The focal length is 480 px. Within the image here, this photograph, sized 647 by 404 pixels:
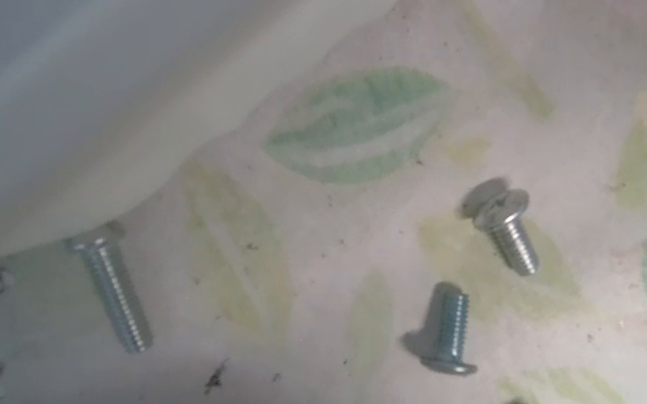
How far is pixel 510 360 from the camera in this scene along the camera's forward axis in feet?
0.316

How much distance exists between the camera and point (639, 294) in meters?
0.094

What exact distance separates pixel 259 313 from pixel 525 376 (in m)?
0.059

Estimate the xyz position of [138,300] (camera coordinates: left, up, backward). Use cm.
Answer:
(3.6, -1.9, -10.1)

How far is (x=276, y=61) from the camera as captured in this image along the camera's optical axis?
97mm

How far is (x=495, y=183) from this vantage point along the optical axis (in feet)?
0.316

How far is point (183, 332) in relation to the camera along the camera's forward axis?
100 millimetres

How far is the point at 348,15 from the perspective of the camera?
0.096m

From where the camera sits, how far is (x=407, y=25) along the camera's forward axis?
0.096m

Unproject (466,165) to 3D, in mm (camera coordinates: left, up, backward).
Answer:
(-30, 7, -97)

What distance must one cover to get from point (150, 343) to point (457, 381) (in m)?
0.064

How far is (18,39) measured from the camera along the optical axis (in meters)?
0.099

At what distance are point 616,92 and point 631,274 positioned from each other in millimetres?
37

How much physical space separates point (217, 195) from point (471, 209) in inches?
2.02

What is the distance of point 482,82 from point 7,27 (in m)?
0.087

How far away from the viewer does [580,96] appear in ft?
0.311

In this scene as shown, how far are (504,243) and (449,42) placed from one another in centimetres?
3.9

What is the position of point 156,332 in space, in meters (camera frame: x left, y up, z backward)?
(0.033, -0.025, -0.101)
